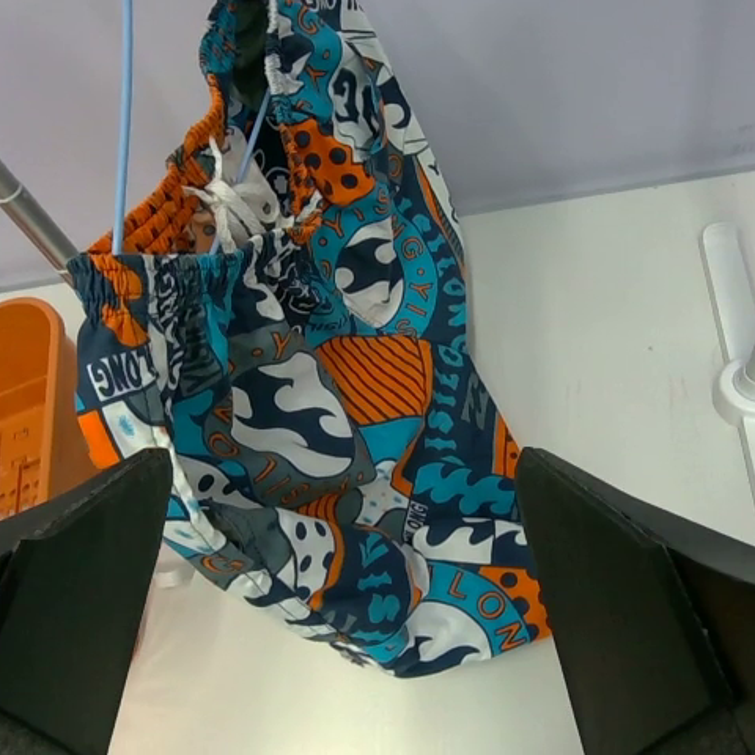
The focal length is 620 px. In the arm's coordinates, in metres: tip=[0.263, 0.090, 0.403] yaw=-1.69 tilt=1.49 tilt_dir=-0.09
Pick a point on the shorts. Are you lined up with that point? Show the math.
Shorts: at (327, 392)
Where the gripper would land if lowered vertically: (506, 698)
Error right in the picture ≈ -0.077 m
Error up in the picture ≈ 0.171 m
Picture right, in the arm's axes = (cos(yaw), sin(yaw)) = (cos(-1.69), sin(-1.69)) = (-0.119, -0.993)
Picture up, in the arm's axes = (-sin(yaw), cos(yaw)) = (0.993, -0.119)
Move = error right × picture right + error up × picture up = -0.077 × (-0.119, -0.993) + 0.171 × (0.993, -0.119) = (0.179, 0.056) m
Goal = tip + move = (0.263, 0.090) + (0.179, 0.056) = (0.442, 0.146) m
Length of the move = √(0.179² + 0.056²) = 0.188 m
Lined up (within 0.02 m)? 0.188 ≥ 0.02, so no
